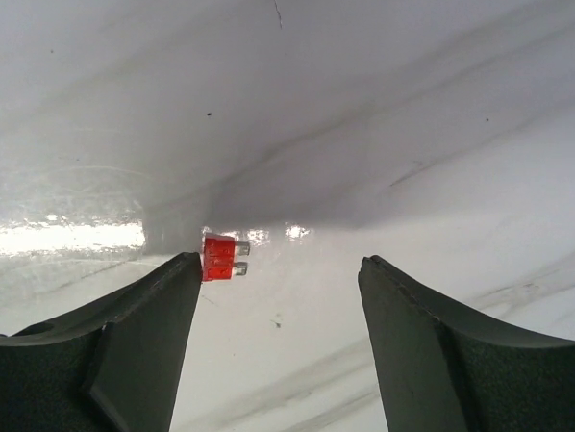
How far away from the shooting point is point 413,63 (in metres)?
0.141

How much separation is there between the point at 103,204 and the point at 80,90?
0.041 meters

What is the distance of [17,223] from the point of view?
13.9cm

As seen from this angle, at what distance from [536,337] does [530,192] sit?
13.1cm

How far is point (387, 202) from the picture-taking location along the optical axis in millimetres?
165

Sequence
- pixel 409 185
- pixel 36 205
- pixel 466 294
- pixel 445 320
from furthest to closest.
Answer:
1. pixel 466 294
2. pixel 409 185
3. pixel 36 205
4. pixel 445 320

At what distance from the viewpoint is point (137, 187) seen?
0.464ft

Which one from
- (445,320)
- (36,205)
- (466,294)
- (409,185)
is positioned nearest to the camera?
(445,320)

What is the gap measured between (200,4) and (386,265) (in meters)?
0.105

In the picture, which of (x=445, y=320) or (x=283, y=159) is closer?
(x=445, y=320)

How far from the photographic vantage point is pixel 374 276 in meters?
0.130

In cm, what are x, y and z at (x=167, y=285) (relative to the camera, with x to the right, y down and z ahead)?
(-3.4, 2.0, 10.8)

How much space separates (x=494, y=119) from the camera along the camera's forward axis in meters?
0.158

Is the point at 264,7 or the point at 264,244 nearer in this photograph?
the point at 264,7

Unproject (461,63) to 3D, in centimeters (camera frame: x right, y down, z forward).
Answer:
(6.7, -5.9, 14.5)

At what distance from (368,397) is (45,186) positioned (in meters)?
0.201

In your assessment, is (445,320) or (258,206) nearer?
(445,320)

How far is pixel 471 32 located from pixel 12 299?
209 mm

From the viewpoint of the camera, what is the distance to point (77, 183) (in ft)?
0.448

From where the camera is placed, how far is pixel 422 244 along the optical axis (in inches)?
7.05

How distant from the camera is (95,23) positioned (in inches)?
4.60

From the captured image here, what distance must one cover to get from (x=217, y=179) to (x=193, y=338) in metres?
0.081

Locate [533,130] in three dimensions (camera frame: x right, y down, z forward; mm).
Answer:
(107, -37, 164)
